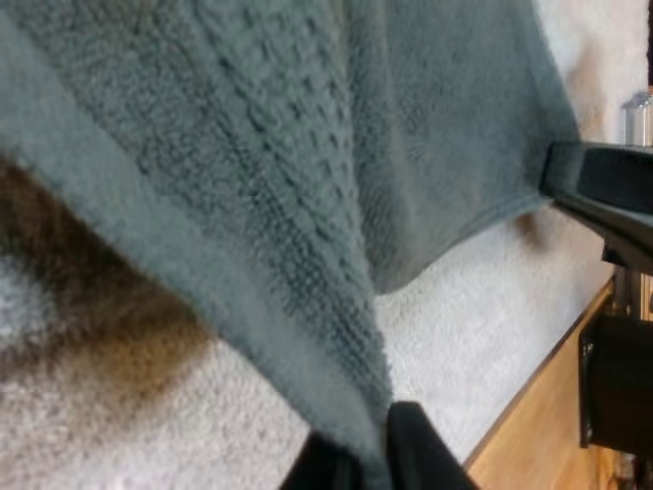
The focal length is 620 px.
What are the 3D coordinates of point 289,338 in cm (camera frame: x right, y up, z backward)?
(-0.8, -1.3, -10.1)

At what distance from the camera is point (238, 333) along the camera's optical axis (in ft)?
0.324

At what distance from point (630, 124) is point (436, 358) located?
27.9 centimetres

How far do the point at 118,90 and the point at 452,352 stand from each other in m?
0.193

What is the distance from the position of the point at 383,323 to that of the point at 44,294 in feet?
0.391

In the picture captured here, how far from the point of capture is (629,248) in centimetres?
26.5

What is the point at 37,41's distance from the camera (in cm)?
8.7

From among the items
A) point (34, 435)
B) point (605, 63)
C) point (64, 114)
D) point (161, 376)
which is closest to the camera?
point (64, 114)

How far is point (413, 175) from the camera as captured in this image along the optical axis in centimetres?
17.0

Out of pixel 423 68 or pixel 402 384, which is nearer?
pixel 423 68

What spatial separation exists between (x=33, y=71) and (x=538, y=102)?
0.618 ft

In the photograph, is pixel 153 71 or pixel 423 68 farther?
pixel 423 68

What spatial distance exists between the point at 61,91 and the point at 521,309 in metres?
0.267

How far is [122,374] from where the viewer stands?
132 mm

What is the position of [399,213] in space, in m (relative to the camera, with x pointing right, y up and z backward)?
(0.015, 0.011, -0.159)

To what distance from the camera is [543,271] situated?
33.6 cm

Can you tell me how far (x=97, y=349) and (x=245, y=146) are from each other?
0.183 feet

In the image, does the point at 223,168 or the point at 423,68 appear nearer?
the point at 223,168

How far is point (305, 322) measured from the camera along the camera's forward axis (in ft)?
0.341

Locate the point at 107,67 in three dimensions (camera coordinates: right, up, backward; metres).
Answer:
(-0.034, 0.028, -0.093)

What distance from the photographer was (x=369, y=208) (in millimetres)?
152

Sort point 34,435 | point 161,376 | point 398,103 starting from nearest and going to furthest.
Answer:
point 34,435
point 161,376
point 398,103

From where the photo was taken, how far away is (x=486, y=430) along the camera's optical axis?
294 millimetres
